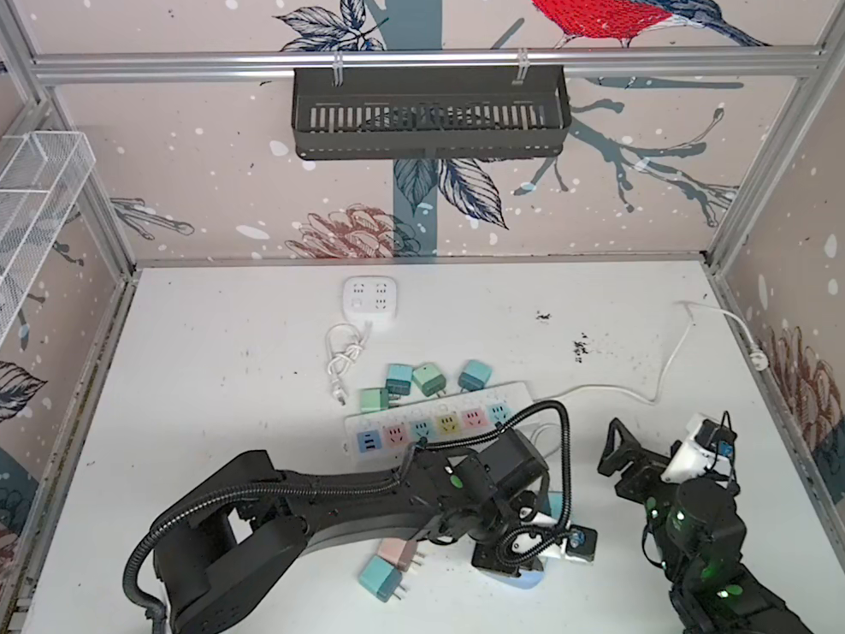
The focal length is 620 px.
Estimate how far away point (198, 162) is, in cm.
110.4
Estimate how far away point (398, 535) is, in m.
0.593
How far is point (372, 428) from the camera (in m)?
0.962
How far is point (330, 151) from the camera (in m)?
0.931
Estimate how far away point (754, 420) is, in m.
1.007
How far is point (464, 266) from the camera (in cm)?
127.5
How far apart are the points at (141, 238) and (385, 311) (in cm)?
51.9
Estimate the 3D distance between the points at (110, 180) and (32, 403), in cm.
41.4
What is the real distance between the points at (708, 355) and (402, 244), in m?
0.598
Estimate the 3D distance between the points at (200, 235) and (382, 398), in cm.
52.2
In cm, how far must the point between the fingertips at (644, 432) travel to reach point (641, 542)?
14.5
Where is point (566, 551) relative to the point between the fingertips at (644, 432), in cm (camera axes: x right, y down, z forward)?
-14.9, 10.3, -15.3
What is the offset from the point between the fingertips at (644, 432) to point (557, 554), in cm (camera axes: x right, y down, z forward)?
-15.7, 11.2, -14.1
